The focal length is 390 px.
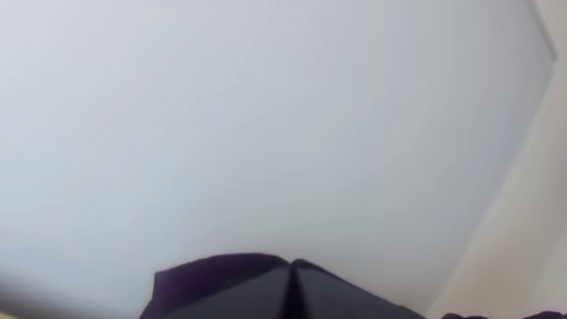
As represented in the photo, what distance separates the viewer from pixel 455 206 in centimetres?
107.2

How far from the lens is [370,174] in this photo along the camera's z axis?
871 mm

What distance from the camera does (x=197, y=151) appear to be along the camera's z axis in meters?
0.671

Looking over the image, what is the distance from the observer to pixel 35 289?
0.586 metres

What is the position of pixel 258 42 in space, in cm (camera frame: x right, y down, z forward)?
(-4.5, -20.8, 67.2)

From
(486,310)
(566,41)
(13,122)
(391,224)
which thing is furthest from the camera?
(486,310)

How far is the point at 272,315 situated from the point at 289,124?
0.687 m

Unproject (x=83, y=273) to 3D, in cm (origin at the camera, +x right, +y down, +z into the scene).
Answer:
(-36.8, 20.4, 62.6)

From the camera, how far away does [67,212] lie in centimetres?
58.9

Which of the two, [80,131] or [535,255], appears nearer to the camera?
[80,131]

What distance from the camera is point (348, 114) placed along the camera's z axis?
0.798m

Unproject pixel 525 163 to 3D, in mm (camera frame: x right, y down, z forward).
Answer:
(885, 6, 1234)

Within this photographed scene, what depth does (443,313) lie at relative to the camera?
1.228 m

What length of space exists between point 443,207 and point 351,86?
19.57 inches

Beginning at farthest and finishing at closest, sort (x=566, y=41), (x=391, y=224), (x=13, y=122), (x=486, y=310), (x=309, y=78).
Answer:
(x=486, y=310) > (x=566, y=41) > (x=391, y=224) > (x=309, y=78) > (x=13, y=122)

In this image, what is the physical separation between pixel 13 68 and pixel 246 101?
16.10 inches

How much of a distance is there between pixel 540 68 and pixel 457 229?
25.95 inches

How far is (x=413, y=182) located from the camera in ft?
3.125

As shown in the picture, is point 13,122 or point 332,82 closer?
point 13,122

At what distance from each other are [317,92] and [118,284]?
53.3 cm

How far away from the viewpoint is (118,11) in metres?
0.549

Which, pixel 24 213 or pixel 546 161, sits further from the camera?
pixel 546 161

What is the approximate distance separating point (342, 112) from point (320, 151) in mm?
91
